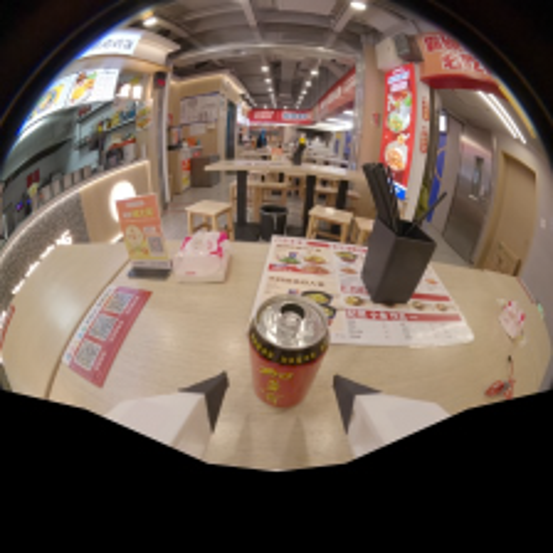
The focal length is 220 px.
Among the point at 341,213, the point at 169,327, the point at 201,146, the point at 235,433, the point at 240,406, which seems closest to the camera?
the point at 235,433

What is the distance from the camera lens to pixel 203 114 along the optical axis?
10.979 ft

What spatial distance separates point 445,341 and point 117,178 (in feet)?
8.241

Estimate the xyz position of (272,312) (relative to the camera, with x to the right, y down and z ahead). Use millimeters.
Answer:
(-3, 26, 159)

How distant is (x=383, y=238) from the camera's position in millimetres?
298

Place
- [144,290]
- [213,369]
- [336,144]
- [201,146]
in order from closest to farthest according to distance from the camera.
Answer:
1. [213,369]
2. [144,290]
3. [201,146]
4. [336,144]

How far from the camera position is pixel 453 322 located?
29.7 cm

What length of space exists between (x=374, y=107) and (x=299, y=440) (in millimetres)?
2790

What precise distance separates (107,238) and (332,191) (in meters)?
2.531

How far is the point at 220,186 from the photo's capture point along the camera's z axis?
13.108 ft

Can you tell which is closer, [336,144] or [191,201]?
[191,201]

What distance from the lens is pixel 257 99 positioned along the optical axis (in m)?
4.878

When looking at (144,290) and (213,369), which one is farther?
(144,290)

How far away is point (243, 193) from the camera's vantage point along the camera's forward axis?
1898 mm

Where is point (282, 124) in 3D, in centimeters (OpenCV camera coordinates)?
(19.0, -484.6, 554.4)

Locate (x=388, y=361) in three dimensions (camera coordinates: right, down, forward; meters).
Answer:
(0.149, 0.111, 0.244)

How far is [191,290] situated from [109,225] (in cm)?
201.1

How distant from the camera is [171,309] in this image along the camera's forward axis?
0.982 ft

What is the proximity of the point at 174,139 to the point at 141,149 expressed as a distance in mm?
1487

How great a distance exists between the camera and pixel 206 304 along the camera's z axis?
0.315 m

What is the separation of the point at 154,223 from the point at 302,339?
0.319 metres

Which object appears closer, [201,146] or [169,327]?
[169,327]

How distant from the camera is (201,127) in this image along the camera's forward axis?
351.5 cm
